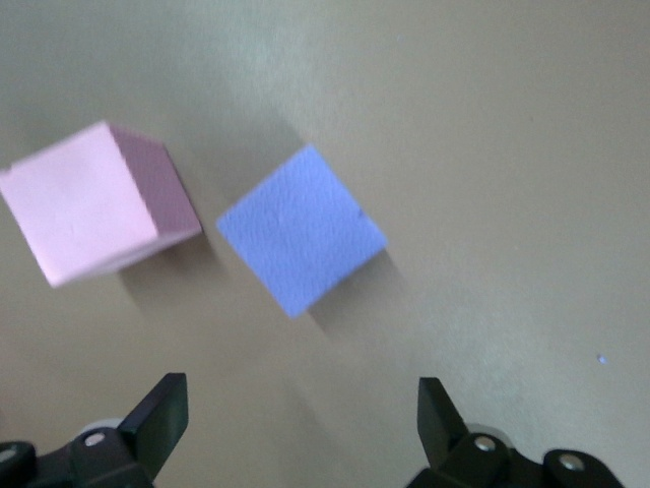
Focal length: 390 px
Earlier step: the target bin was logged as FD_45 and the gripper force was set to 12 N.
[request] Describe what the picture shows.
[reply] A pink cube and a blue cube sit on a plain greyish-beige surface, with two black gripper fingers at the bottom edge.
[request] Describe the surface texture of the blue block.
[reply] Slightly rough and bumpy
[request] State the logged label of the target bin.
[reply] FD_45
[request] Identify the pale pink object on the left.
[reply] It is a pink cube that looks like a foam block.
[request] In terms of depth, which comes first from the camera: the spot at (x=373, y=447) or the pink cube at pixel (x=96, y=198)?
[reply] pink cube at pixel (x=96, y=198)
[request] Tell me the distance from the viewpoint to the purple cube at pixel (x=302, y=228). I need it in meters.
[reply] 0.185
